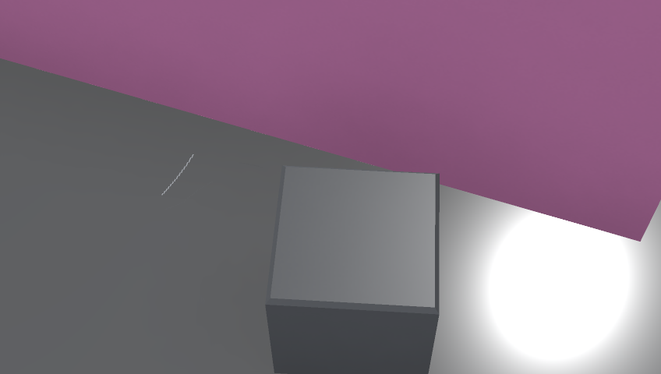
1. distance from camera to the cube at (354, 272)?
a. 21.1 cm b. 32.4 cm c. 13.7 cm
a.
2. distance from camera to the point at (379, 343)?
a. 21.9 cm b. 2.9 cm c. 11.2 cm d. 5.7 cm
a.
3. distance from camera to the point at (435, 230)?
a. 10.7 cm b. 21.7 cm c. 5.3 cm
b.
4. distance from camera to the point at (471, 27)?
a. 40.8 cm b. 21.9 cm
b.
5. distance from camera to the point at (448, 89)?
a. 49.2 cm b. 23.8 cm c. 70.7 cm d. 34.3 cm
b.
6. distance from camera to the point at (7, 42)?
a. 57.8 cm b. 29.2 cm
b.
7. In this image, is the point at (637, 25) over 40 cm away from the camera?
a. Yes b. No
b.
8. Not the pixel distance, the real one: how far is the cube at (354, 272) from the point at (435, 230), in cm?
2.2 cm
